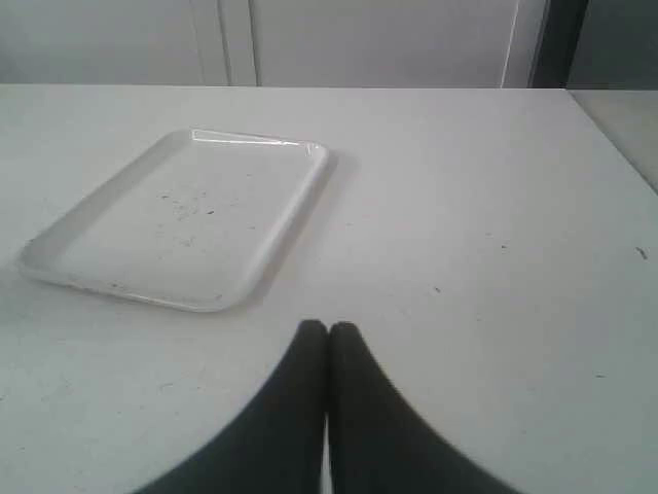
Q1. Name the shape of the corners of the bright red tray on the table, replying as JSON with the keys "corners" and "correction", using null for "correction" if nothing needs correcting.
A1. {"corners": "rounded", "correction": "The tray is white, not bright red."}

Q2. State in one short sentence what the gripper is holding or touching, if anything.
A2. The gripper isn't holding anything.

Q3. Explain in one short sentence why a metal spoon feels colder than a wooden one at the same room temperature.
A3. Metal conducts heat away from your hand faster than wood does.

Q4. Left or right: where is the tray at (269, 246) relative to the jaws? Answer in a sentence.
A4. That's left.

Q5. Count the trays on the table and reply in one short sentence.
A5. There is one tray on the table.

